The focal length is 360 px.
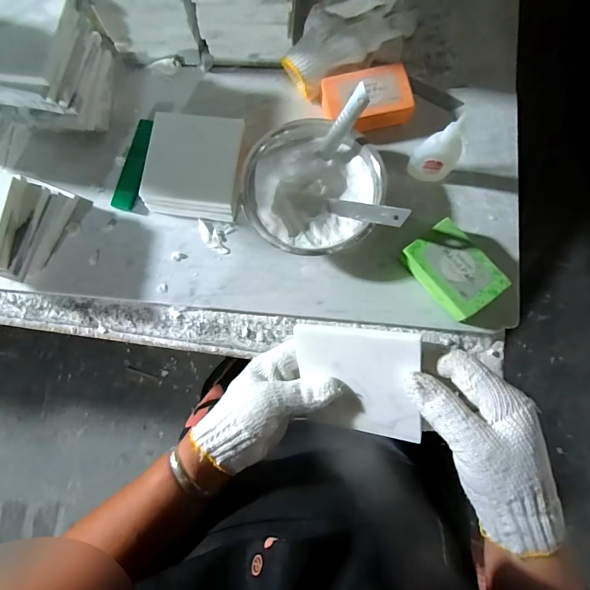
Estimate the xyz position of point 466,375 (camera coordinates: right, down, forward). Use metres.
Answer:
(0.121, 0.058, 0.265)

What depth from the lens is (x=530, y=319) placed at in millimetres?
1198

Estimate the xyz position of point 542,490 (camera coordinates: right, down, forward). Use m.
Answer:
(0.159, 0.127, 0.244)

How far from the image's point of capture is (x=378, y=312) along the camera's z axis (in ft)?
1.32

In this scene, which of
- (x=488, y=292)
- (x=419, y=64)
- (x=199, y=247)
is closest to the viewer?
(x=488, y=292)

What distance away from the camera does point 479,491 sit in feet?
0.83

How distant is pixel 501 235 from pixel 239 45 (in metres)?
0.37

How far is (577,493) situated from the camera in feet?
3.71

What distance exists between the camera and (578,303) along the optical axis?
1.22 metres

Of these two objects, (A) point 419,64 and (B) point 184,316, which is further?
(A) point 419,64

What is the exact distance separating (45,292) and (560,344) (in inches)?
54.78

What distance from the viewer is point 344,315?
401mm

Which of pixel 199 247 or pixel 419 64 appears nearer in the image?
pixel 199 247

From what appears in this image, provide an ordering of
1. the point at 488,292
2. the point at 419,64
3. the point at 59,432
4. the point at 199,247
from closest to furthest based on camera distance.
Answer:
the point at 488,292 < the point at 199,247 < the point at 419,64 < the point at 59,432

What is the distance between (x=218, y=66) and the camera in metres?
0.45

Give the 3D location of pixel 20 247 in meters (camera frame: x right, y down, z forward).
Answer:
(-0.287, -0.049, 0.356)

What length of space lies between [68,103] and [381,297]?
39.8cm

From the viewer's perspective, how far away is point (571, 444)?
3.812 feet

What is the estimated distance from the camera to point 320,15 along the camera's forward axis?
411 mm

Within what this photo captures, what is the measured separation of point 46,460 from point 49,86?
1205 mm

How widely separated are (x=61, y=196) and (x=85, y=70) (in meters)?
0.14

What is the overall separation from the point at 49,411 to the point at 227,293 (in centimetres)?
110.7

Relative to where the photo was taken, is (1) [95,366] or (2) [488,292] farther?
(1) [95,366]
